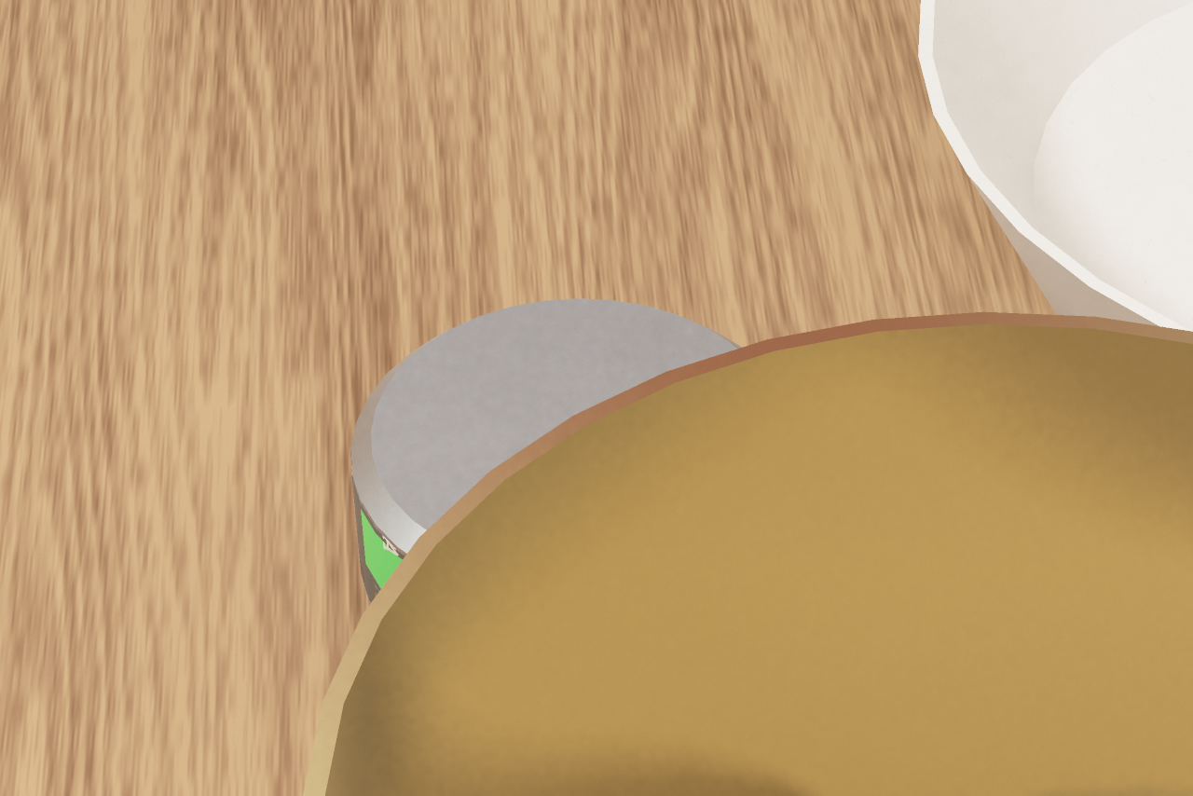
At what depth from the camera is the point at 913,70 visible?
76.4 centimetres

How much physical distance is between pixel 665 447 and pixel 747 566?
0.035 metres

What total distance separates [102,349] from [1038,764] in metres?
0.229

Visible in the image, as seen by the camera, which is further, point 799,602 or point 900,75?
point 900,75

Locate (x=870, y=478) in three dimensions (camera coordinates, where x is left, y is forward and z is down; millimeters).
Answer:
(-44, 533, 13)

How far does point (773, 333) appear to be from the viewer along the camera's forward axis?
27.30 inches

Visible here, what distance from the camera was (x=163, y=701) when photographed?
61.6 cm

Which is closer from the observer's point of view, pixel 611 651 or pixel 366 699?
pixel 366 699

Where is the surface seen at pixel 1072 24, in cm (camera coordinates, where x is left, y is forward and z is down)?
(-10.9, 75.3, -8.5)

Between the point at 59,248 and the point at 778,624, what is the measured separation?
23.7cm

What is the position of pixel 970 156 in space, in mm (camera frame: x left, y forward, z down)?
(-75, 664, -49)

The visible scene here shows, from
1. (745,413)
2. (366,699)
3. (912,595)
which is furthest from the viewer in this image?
(912,595)

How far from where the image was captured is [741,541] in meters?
0.533

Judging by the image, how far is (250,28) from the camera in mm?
782

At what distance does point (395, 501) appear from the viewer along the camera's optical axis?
0.605m

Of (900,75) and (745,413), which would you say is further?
(900,75)

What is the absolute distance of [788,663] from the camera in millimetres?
555

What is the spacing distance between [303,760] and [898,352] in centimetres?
15.2

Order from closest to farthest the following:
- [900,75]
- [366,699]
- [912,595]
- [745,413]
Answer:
[366,699] < [745,413] < [912,595] < [900,75]

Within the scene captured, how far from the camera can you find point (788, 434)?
0.523 meters

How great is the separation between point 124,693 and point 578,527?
0.143 m

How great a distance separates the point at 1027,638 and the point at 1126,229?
177 mm

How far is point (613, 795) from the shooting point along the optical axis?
55.2 centimetres
